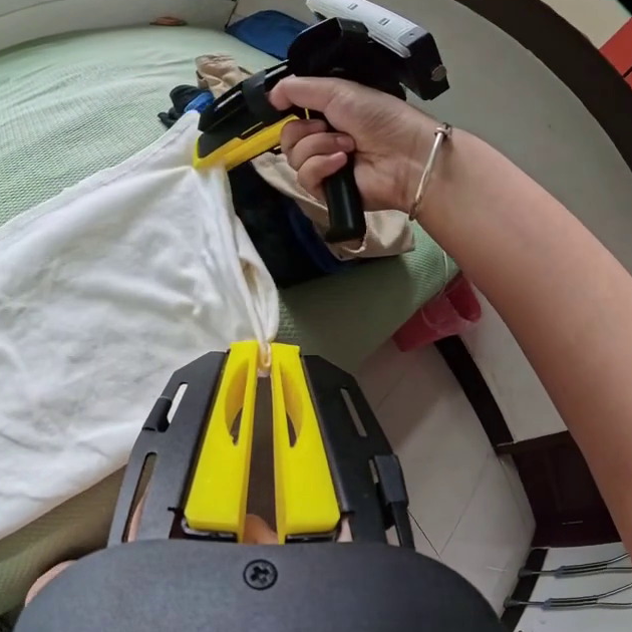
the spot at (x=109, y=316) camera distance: 21 cm
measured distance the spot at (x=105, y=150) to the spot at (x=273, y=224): 30 cm
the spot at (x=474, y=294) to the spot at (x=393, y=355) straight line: 40 cm
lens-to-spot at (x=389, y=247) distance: 36 cm
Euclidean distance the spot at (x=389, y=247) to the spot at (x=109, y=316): 33 cm
